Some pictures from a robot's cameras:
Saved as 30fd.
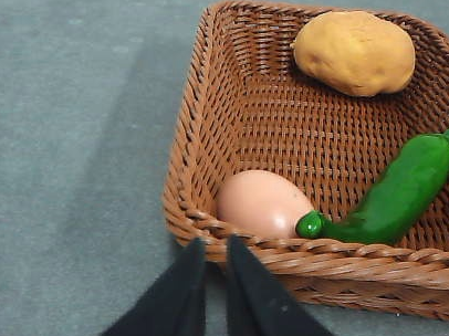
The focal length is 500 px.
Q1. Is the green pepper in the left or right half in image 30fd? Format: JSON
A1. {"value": "right"}

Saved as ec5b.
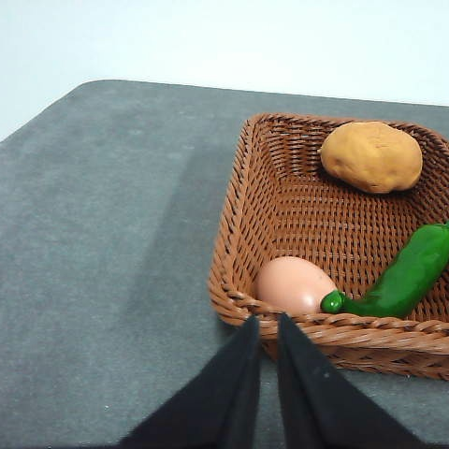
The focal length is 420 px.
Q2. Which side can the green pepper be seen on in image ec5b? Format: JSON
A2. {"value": "right"}

